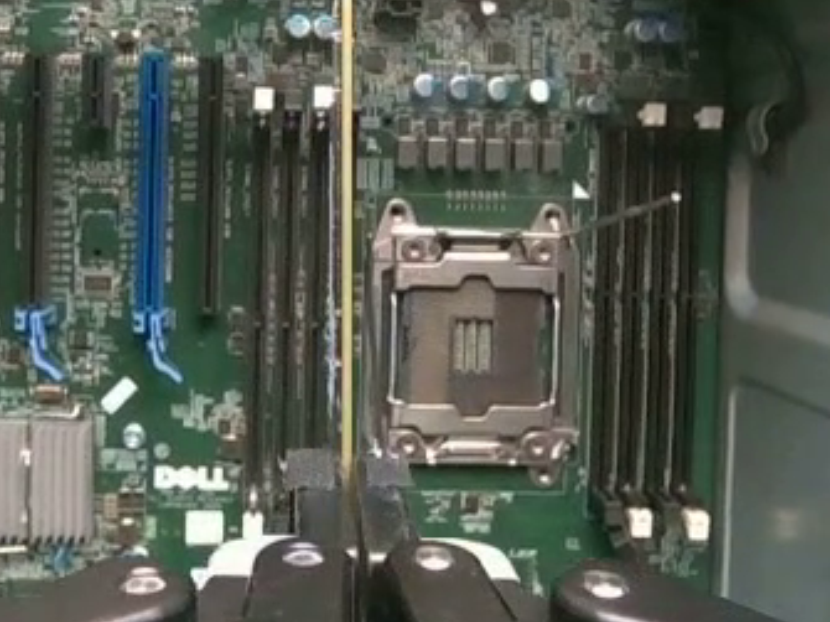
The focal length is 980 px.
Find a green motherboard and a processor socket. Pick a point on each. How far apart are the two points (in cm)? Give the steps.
Green motherboard: pixel (130, 427), depth: about 34.9 cm
Processor socket: pixel (471, 308), depth: about 35.0 cm
Difference in the image plane: about 13.0 cm
Depth difference = 35.0 - 34.9 = 0.1 cm
Total distance = sqrt(difference in the image plane^2 + depth difference^2) = sqrt(13.0^2 + 0.1^2) = 13.0 cm
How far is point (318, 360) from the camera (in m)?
0.349
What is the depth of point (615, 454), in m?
0.354
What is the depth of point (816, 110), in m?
0.307
